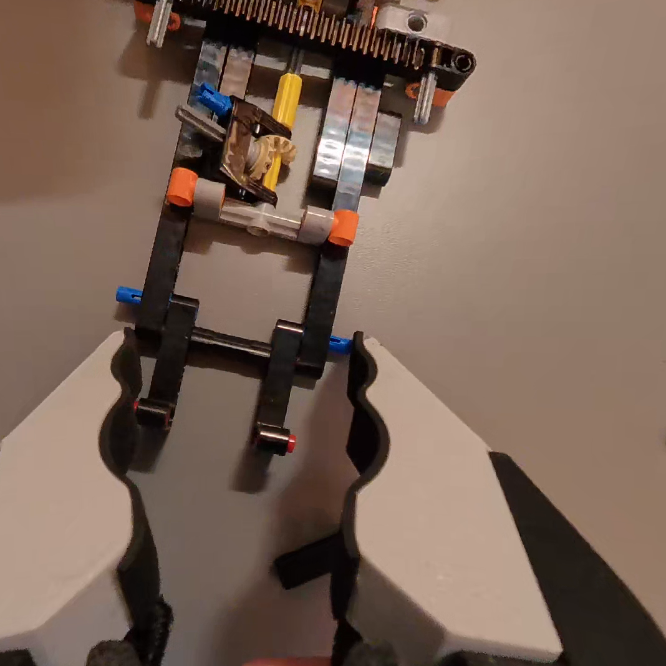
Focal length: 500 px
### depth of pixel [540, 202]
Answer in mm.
It's 182 mm away.

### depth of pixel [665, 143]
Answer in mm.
It's 194 mm away.

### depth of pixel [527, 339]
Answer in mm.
It's 172 mm away.

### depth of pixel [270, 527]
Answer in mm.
It's 144 mm away.

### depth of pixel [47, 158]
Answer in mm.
It's 151 mm away.

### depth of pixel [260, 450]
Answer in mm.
It's 138 mm away.

